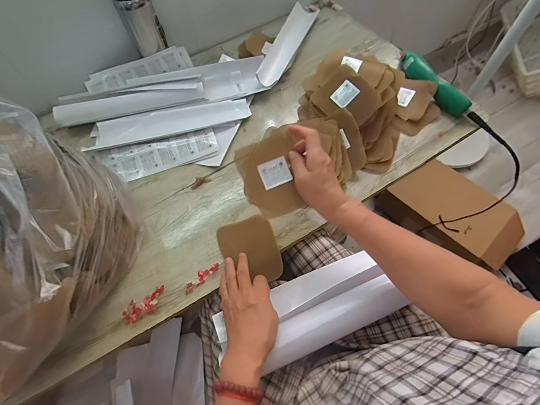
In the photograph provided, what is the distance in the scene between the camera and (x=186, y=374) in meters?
0.878

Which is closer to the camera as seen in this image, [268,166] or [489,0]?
[268,166]

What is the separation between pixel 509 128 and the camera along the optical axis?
51.99 inches

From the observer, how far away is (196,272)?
19.15 inches

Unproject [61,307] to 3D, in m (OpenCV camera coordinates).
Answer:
(-0.237, 0.119, 0.325)

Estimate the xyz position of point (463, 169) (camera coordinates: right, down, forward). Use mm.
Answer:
(839, -143, 1240)

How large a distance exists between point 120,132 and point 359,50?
0.643 metres

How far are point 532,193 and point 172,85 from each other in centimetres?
136.6

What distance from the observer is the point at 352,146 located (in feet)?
1.838

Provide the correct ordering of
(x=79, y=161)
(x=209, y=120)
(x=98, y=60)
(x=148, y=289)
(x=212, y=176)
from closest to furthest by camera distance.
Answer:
(x=79, y=161) < (x=148, y=289) < (x=212, y=176) < (x=209, y=120) < (x=98, y=60)

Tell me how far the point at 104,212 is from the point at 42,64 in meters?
0.512

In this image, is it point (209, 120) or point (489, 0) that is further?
point (489, 0)

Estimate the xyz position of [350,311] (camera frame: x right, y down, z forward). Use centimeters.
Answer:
(12.3, 16.7, 43.7)

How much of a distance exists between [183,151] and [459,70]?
1527mm

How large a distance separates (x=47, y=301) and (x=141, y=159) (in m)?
0.366

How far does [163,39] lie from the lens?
678 mm

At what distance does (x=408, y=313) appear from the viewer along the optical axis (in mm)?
447

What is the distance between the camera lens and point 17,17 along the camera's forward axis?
2.005ft

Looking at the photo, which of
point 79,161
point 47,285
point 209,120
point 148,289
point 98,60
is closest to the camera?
point 47,285

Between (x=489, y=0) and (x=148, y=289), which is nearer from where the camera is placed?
(x=148, y=289)

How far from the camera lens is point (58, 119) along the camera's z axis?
0.646m

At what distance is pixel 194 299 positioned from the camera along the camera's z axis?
1.541ft

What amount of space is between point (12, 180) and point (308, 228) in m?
0.412
